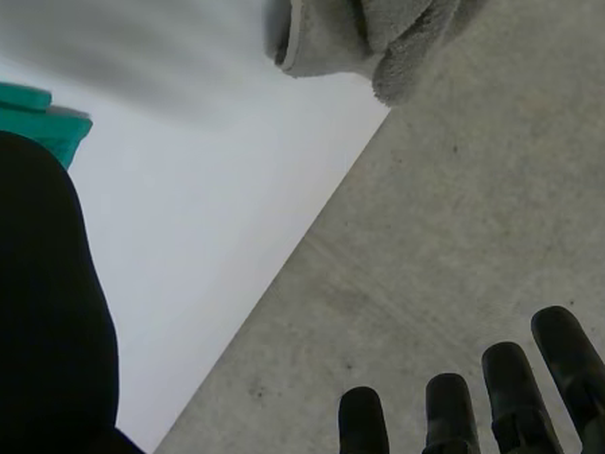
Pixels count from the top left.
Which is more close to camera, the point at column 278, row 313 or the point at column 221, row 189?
The point at column 221, row 189 is nearer.

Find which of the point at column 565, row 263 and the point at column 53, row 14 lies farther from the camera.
The point at column 565, row 263, I'd say.

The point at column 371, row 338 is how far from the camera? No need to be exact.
The depth is 69 centimetres.

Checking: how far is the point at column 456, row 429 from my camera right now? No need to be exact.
13 centimetres from the camera.

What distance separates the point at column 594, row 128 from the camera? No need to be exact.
Depth: 59 centimetres.

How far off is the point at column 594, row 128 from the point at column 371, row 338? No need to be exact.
Estimated: 38 centimetres.

